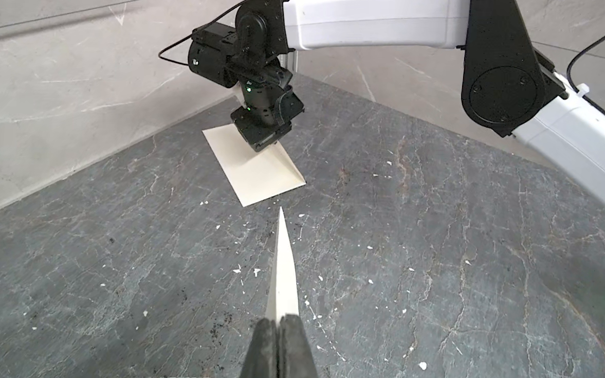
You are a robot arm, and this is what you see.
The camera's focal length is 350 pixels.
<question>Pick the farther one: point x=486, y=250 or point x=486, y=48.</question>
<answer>point x=486, y=250</answer>
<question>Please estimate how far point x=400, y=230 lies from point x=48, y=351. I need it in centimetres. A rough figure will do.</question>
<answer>roughly 44 cm</answer>
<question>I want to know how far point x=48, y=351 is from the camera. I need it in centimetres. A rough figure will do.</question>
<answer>roughly 36 cm</answer>
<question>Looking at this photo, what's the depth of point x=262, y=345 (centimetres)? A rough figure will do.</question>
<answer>roughly 9 cm</answer>
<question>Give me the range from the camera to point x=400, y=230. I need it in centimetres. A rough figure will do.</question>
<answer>roughly 51 cm</answer>
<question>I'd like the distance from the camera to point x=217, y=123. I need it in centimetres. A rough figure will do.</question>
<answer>roughly 69 cm</answer>
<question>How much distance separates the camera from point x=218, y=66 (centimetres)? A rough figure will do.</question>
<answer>roughly 42 cm</answer>
